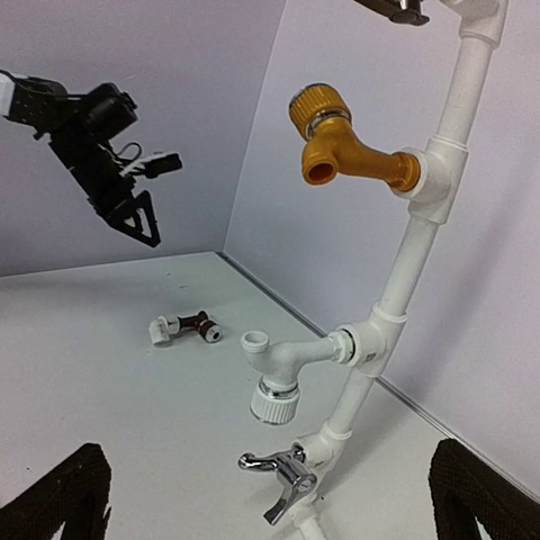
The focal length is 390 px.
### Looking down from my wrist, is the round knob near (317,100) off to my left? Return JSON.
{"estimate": false}

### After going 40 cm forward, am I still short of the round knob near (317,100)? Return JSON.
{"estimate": false}

